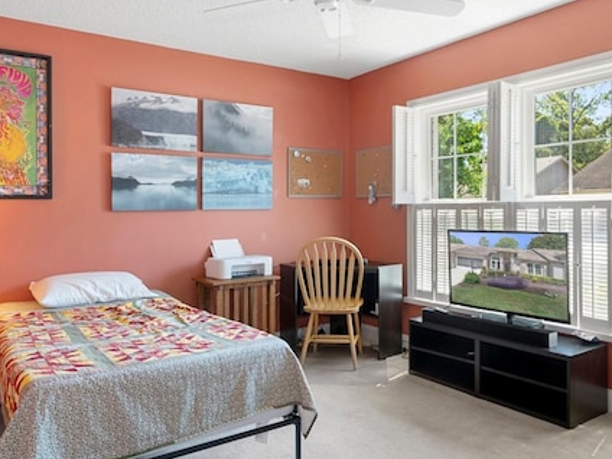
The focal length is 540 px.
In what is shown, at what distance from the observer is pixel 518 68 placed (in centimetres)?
368

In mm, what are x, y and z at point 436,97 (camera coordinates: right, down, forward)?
(1047, -1053, 4297)

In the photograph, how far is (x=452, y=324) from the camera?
3639 mm

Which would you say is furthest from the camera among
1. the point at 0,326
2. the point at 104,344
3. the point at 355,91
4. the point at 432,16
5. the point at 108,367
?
the point at 355,91

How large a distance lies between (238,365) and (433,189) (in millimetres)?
2798

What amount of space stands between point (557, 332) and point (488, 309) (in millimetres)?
458

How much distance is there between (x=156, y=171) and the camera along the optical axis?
4328 millimetres

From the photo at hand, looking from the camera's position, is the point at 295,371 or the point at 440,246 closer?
the point at 295,371

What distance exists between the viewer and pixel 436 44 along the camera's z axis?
4223mm

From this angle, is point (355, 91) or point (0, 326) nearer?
point (0, 326)

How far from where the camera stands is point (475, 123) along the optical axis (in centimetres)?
414

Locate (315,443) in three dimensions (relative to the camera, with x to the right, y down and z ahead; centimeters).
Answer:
(5, 112, 280)

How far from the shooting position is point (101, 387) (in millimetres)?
1991

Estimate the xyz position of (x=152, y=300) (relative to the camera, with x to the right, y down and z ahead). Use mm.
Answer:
(-996, 469, 3627)

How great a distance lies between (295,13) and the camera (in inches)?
143

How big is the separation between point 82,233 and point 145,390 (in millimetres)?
2310

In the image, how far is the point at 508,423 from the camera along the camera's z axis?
2993mm

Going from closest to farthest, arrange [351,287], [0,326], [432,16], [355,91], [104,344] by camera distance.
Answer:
[104,344], [0,326], [432,16], [351,287], [355,91]

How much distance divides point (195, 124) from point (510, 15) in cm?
250

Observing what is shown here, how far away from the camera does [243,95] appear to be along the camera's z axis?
476 centimetres

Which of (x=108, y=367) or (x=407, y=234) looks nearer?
(x=108, y=367)

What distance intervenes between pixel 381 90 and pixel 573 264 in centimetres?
245

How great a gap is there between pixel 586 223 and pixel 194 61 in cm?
321
